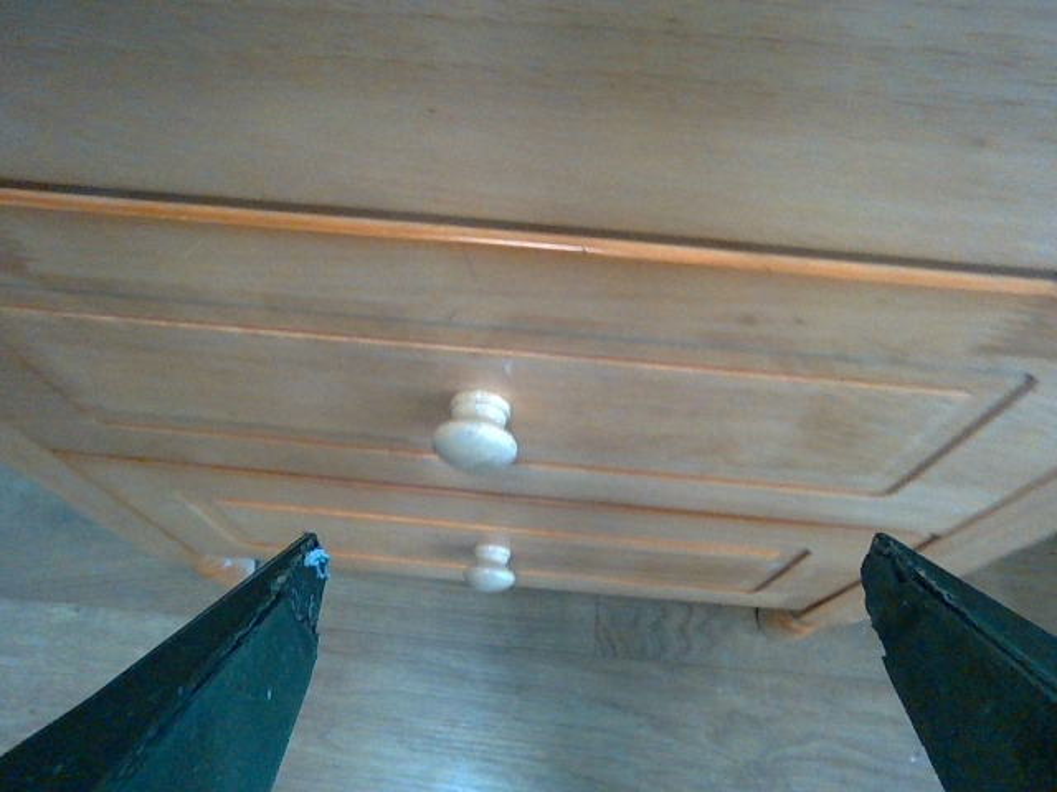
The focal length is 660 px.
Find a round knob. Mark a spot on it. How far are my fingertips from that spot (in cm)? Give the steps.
Where the fingertips would meet: pixel (581, 551), depth ≈ 10.0 cm
Round knob: pixel (474, 444), depth ≈ 18.7 cm
Forward = object depth − fingertip depth = 18.7 − 10.0 = 8.7 cm
Right of the fingertips ≈ -2.3 cm
Down from the fingertips ≈ -1.1 cm
Distance = √(forward² + right² + down²) = √(8.7² + (-2.3)² + (-1.1)²) = 9.1 cm
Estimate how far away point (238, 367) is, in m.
0.19
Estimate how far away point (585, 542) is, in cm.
30.5
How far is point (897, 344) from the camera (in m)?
0.15
